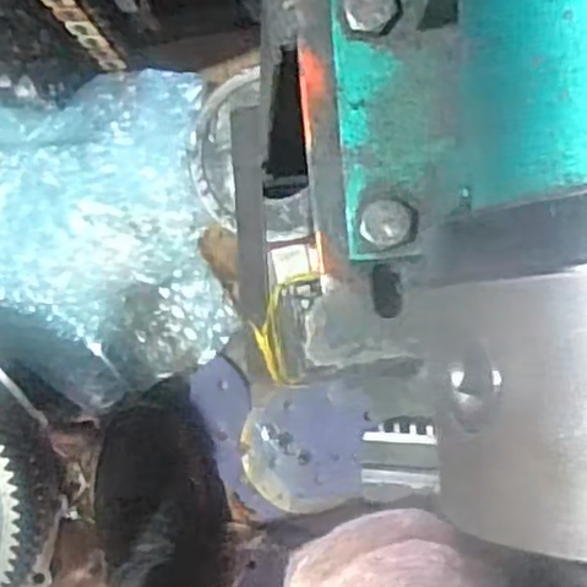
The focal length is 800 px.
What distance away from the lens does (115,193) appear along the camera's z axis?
743 mm

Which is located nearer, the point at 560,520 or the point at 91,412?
the point at 560,520

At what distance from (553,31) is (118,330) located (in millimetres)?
567

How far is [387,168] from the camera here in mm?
298

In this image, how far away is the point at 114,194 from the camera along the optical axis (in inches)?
29.21

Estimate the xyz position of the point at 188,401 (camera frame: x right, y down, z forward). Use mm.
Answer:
(-100, 102, 738)

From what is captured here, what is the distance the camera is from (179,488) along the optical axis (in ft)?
2.371

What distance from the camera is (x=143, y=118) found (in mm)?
718

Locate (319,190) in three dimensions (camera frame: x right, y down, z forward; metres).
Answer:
(0.009, -0.039, 0.316)

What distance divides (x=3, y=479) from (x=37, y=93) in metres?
0.318

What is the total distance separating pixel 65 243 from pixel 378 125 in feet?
1.588

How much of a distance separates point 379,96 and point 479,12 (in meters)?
0.093

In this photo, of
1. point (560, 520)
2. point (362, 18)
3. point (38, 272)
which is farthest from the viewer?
point (38, 272)

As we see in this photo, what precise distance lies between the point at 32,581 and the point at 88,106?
40.5 centimetres

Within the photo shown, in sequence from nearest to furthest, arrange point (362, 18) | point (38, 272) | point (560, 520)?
point (560, 520) → point (362, 18) → point (38, 272)

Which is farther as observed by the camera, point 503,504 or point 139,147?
point 139,147

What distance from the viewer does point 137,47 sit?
737 mm

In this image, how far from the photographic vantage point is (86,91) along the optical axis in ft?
2.327

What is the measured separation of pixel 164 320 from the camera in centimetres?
74.1

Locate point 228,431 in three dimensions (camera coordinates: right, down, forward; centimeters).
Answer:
(-6.3, 13.2, 74.5)

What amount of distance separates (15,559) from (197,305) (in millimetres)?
290

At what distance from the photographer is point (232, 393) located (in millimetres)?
749

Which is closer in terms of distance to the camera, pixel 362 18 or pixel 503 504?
pixel 503 504
